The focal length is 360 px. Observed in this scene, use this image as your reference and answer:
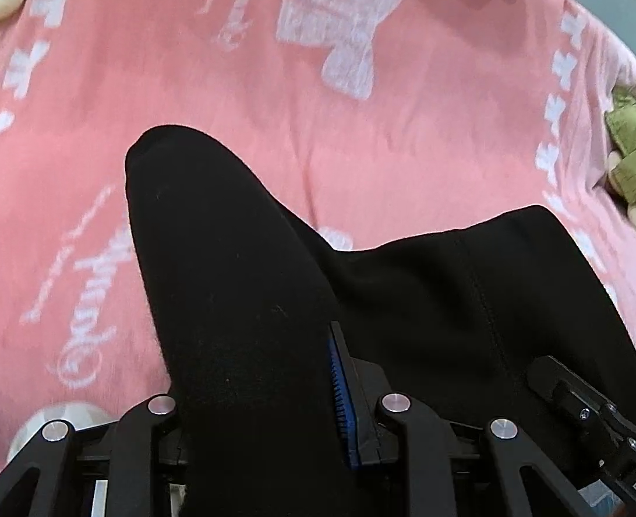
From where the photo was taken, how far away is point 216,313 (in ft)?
0.35

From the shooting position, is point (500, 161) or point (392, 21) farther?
point (500, 161)

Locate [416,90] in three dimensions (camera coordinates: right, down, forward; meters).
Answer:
(0.203, -0.331, 0.648)

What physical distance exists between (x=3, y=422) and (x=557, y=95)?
125.1 centimetres

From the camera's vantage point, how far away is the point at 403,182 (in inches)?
22.81

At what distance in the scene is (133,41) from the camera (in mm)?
485

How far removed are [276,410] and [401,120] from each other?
664mm

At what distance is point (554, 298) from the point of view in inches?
6.39

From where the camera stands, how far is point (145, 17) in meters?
0.48

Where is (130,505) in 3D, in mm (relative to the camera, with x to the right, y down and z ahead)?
(-33, 47, 49)

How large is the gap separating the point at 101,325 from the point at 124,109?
0.39 metres

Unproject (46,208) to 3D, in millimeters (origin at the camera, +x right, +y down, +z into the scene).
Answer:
(-332, -60, 350)

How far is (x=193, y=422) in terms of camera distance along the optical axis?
0.08 meters

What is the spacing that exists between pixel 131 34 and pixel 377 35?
1.517 ft

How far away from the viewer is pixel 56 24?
0.43 m

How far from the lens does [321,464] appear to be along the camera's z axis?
7.6 centimetres

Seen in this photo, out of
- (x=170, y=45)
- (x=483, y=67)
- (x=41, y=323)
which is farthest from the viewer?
(x=483, y=67)

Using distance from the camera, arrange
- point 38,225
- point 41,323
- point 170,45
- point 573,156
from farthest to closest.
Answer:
point 573,156 > point 170,45 > point 38,225 > point 41,323

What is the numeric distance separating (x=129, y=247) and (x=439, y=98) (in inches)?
25.12

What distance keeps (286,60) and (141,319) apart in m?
0.51

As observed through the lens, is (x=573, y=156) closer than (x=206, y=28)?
No

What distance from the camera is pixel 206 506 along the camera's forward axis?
64 mm
